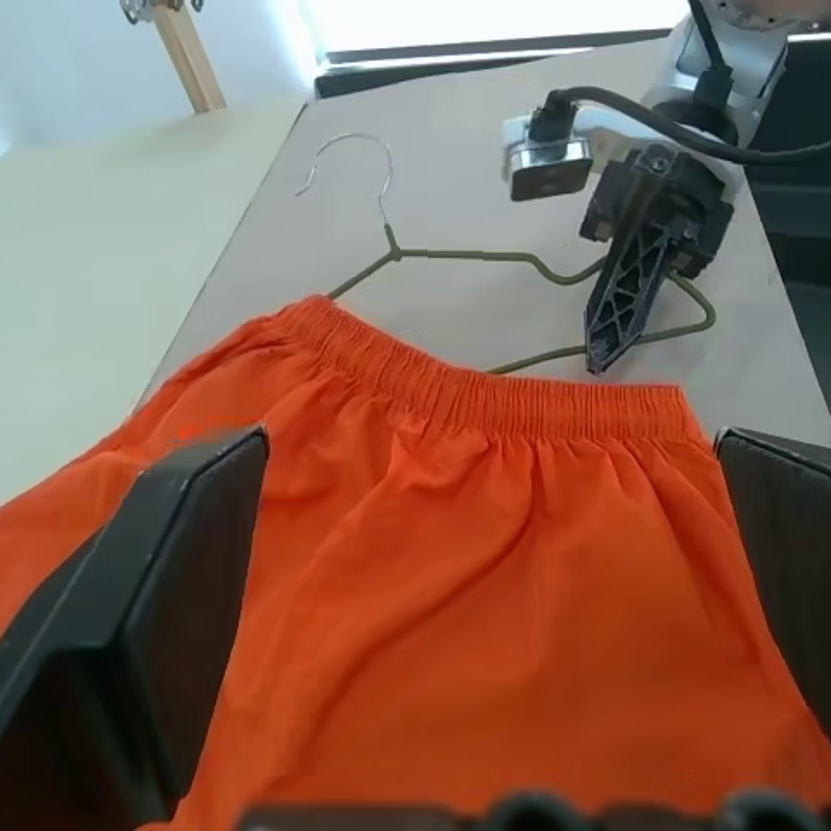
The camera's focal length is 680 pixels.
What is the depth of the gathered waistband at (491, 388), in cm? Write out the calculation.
Actual size ≈ 23.2 cm
Opposite edges: (289, 337), (687, 439)
Size in the image = √((687 − 289)² + (439 − 337)²) = 411 px
Depth = focal length × actual size / size in the image = 680 × 23.2 / 411 = 38.4 cm
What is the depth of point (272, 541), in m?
0.323
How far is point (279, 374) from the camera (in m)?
0.396
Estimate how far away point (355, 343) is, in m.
0.396
